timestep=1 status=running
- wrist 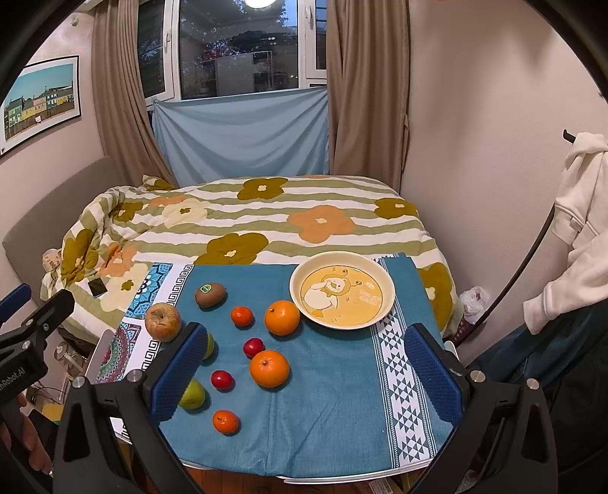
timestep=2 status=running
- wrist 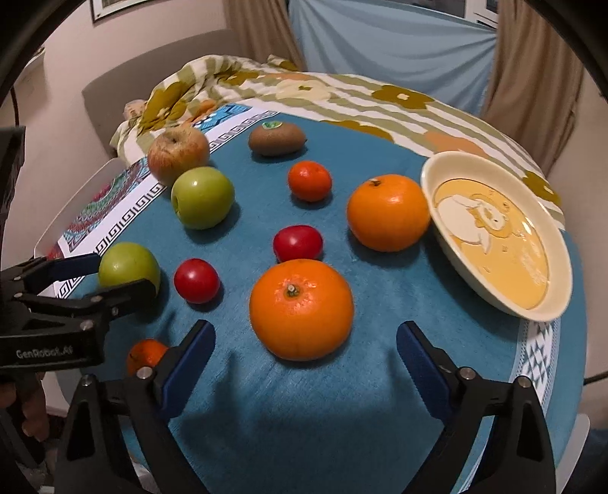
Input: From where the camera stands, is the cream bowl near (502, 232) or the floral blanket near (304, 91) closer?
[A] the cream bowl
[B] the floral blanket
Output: [A] the cream bowl
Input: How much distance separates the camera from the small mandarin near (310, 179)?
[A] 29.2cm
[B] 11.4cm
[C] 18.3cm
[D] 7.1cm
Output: [C] 18.3cm
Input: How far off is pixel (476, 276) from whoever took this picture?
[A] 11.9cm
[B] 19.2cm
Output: [A] 11.9cm
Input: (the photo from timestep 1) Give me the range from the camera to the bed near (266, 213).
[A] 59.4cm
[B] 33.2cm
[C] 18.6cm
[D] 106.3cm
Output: [D] 106.3cm
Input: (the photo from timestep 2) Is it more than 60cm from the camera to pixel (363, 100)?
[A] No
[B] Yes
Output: [B] Yes
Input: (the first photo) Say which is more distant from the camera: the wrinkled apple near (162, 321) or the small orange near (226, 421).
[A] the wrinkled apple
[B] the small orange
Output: [A] the wrinkled apple
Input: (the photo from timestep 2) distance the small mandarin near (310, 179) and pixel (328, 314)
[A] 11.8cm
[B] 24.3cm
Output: [A] 11.8cm
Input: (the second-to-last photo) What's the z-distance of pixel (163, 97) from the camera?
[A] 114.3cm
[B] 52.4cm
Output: [A] 114.3cm
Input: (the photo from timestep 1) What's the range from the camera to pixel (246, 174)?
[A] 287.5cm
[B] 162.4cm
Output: [B] 162.4cm
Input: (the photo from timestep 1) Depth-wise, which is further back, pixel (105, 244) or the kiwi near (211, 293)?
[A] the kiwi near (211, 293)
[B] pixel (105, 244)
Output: [B] pixel (105, 244)
